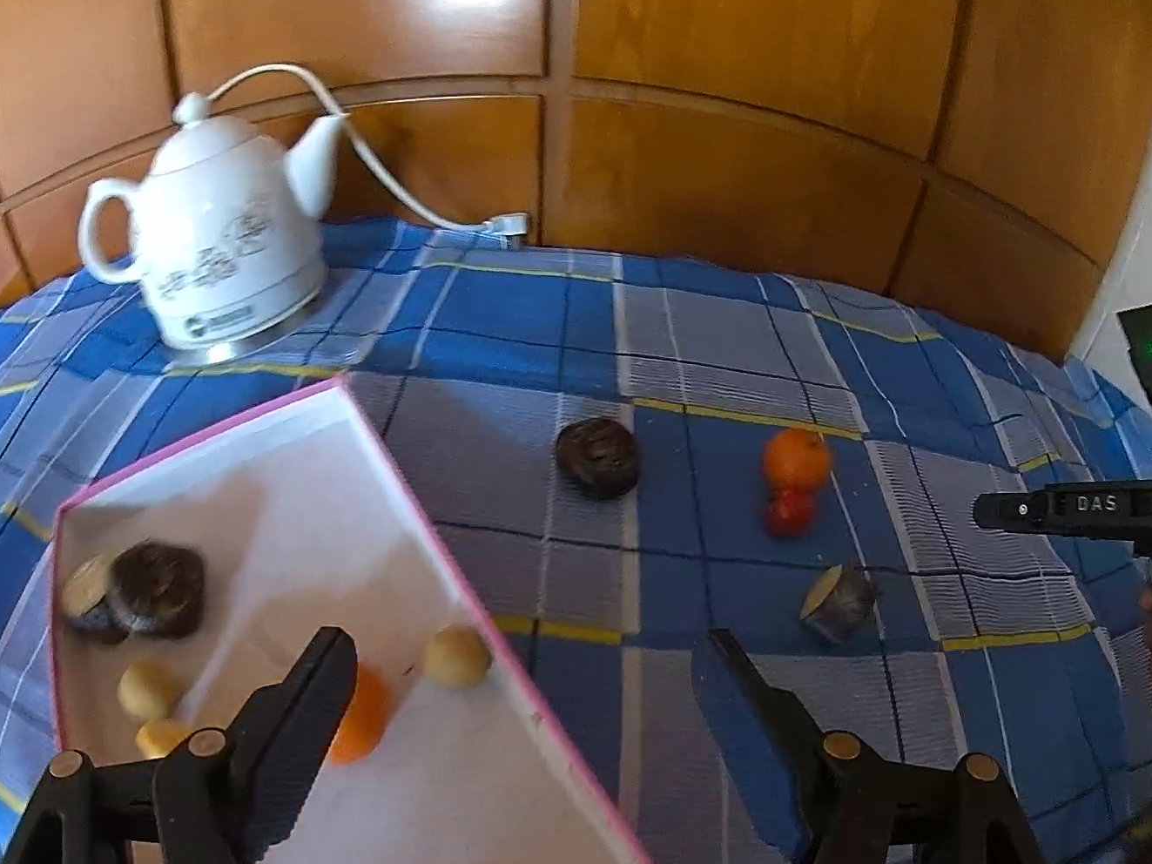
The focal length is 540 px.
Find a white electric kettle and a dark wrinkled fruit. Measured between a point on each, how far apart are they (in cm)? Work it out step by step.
White electric kettle: pixel (224, 213), depth ≈ 28.0 cm
Dark wrinkled fruit: pixel (596, 449), depth ≈ 26.2 cm
Offset in the image plane ≈ 28.6 cm
Depth offset = 28.0 - 26.2 = 1.8 cm
Total distance = sqrt(offset in the image plane^2 + depth offset^2) = sqrt(28.6^2 + 1.8^2) = 28.7 cm
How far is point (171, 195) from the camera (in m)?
0.26
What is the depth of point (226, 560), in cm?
23.3
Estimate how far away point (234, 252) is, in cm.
29.7
